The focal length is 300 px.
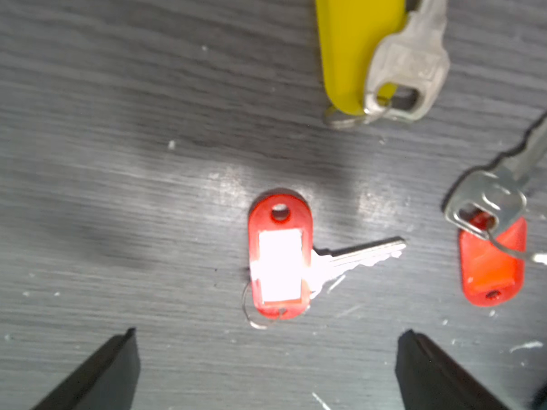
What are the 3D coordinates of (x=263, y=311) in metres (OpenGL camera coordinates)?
(-0.004, -0.038, -0.119)

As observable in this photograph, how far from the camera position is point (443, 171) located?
0.338 feet

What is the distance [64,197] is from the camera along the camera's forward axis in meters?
0.09

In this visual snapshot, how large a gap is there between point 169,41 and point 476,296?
147mm

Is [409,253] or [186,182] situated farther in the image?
[409,253]

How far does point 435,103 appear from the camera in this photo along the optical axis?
0.297 ft

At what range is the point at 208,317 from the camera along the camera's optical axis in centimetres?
12.8

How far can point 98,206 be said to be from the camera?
96mm

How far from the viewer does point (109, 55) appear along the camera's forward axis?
0.07m

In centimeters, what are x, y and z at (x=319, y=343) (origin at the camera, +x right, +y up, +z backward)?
(2.1, -5.9, -14.5)

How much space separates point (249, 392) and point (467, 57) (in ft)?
0.53

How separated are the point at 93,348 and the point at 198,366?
0.152 ft

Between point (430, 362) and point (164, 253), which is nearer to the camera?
point (430, 362)

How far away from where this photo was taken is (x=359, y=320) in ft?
0.46

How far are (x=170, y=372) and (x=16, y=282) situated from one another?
0.07 meters

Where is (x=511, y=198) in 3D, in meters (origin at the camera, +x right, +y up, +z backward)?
(0.081, 0.002, -0.108)

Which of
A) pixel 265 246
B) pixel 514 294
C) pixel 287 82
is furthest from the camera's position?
pixel 514 294

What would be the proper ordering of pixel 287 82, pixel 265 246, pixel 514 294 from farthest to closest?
pixel 514 294 > pixel 265 246 > pixel 287 82

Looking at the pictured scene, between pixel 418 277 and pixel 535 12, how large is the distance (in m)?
0.09

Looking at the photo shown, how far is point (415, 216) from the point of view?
0.366 ft

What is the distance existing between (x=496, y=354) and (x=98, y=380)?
17.9 cm

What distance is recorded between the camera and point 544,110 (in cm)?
9.5
